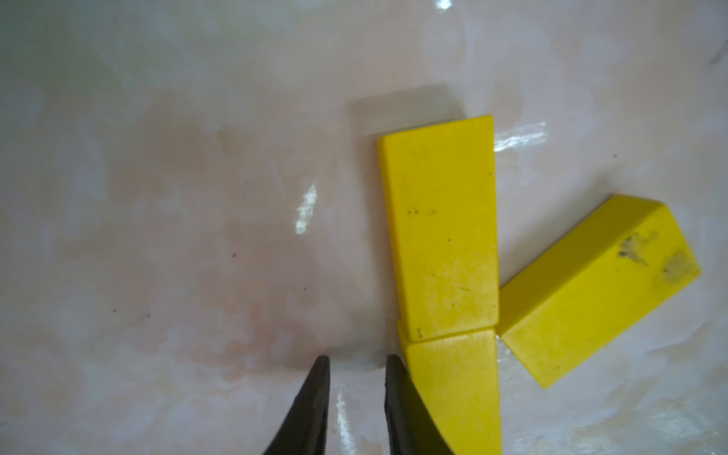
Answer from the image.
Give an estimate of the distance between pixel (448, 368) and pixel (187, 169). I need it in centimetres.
Roughly 10.5 centimetres.

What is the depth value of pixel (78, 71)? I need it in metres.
I'd say 0.074 metres.

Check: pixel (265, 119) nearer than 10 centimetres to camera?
Yes

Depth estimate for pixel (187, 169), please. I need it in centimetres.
I'd estimate 8.2 centimetres.

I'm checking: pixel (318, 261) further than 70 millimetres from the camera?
Yes

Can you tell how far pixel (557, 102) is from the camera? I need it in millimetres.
Close to 81 millimetres.

